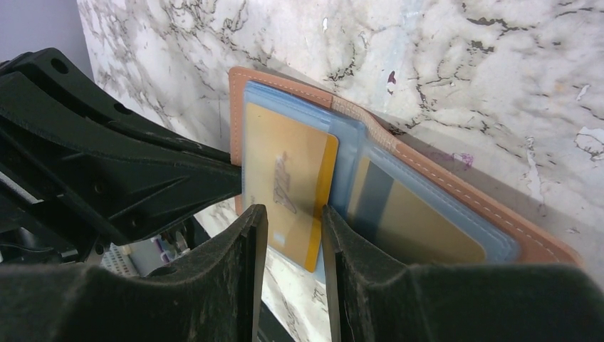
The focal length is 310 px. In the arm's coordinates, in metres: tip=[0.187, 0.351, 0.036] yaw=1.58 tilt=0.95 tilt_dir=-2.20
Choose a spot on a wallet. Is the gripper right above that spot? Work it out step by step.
Wallet: pixel (405, 203)
Spot straight below the gripper: (306, 206)
Gap right in the image ≈ 0.050 m
Gap up in the image ≈ 0.019 m
Image right, in the arm's axes = (cos(yaw), sin(yaw)) = (cos(1.58), sin(1.58)) = (-0.009, 1.000)
Image up, in the arm's axes = (-sin(yaw), cos(yaw)) = (-1.000, -0.009)
Move = gap right · image right + gap up · image up = 0.050 · (-0.009, 1.000) + 0.019 · (-1.000, -0.009) = (-0.019, 0.050) m
Target = tip + move = (0.187, 0.351) + (-0.019, 0.050) = (0.168, 0.401) m
Distance to move = √((-0.019)² + 0.050²) = 0.053 m
Lined up (within 0.02 m)? 0.053 ≥ 0.02, so no
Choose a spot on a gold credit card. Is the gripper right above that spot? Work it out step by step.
Gold credit card: pixel (290, 151)
Spot straight below the gripper: (306, 206)
Gap right in the image ≈ -0.008 m
Gap up in the image ≈ 0.027 m
Image right, in the arm's axes = (cos(yaw), sin(yaw)) = (cos(1.58), sin(1.58)) = (-0.009, 1.000)
Image up, in the arm's axes = (-sin(yaw), cos(yaw)) = (-1.000, -0.009)
Move = gap right · image right + gap up · image up = -0.008 · (-0.009, 1.000) + 0.027 · (-1.000, -0.009) = (-0.027, -0.008) m
Target = tip + move = (0.187, 0.351) + (-0.027, -0.008) = (0.160, 0.343) m
Distance to move = √((-0.027)² + (-0.008)²) = 0.028 m
Lined up (within 0.02 m)? 0.028 ≥ 0.02, so no
